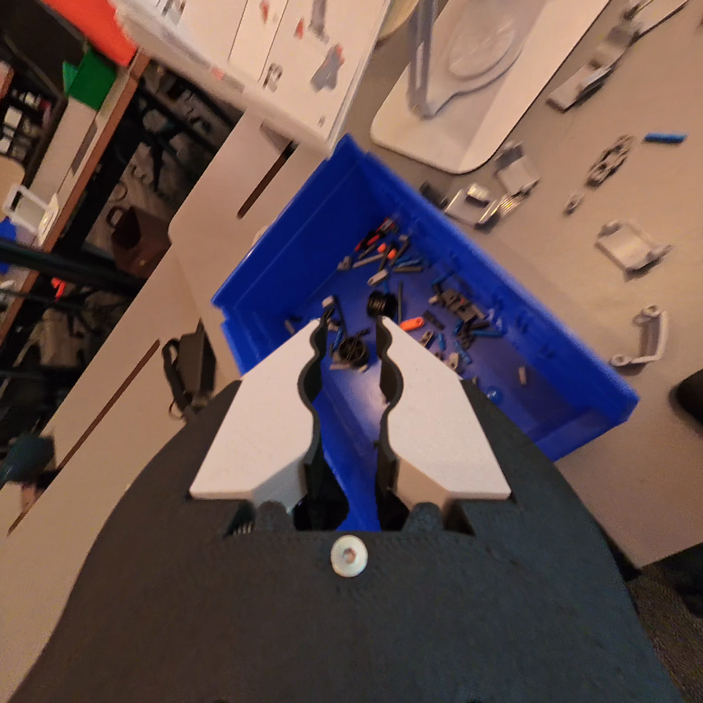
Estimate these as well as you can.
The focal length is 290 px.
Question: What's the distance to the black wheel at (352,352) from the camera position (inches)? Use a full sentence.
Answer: The black wheel at (352,352) is at a depth of 12.4 inches.

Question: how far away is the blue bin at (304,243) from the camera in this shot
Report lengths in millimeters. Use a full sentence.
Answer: The blue bin at (304,243) lies at roughly 317 millimeters from the camera.

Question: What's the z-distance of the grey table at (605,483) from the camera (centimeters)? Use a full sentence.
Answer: The grey table at (605,483) is at a depth of 21.6 centimeters.

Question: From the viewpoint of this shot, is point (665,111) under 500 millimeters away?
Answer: Yes

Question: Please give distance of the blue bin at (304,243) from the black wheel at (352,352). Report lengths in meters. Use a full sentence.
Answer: The blue bin at (304,243) and the black wheel at (352,352) sit about 0.128 meters from each other.

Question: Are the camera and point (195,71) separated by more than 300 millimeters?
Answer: No

